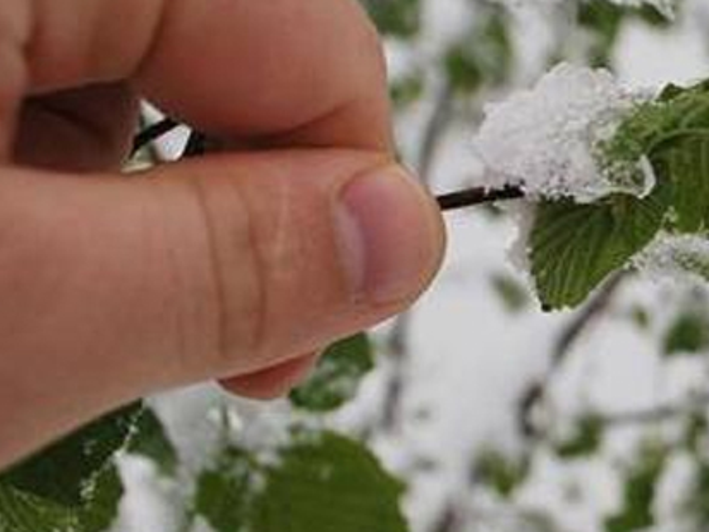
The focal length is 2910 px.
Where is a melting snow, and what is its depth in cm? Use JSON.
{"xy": [558, 138], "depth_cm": 54.7}
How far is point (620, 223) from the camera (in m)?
0.555
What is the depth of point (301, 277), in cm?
51.8
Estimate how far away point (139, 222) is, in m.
0.491
